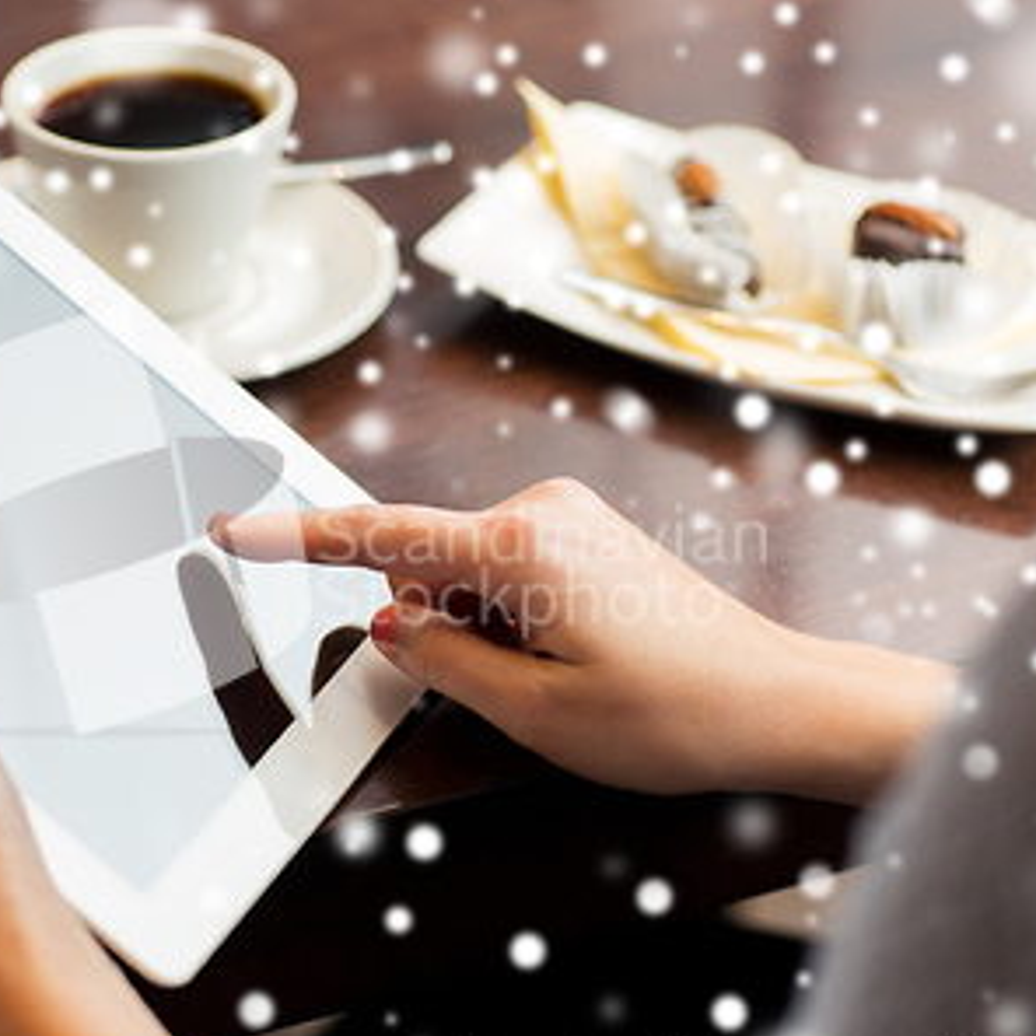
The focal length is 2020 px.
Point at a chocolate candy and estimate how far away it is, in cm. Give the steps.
Pixel: (715, 218)
Edges: (680, 162), (761, 288)
Span in the image = √((761 − 680)² + (288 − 162)²) = 150 px
True span ≈ 4.6 cm
Depth = focal length × true span ÷ span in the image = 2020 × 4.6 ÷ 150 = 61.9 cm
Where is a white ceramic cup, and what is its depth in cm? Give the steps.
Pixel: (155, 187)
Edges: (68, 40), (232, 285)
Span in the image = √((232 − 68)² + (285 − 40)²) = 295 px
True span ≈ 8.6 cm
Depth = focal length × true span ÷ span in the image = 2020 × 8.6 ÷ 295 = 58.9 cm
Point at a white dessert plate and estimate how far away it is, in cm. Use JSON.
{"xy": [544, 243], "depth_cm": 63.1}
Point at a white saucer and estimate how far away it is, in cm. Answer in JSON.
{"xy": [292, 281], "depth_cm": 63.1}
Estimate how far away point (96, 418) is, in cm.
52.2
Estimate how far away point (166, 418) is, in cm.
52.9
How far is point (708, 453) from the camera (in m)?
0.58
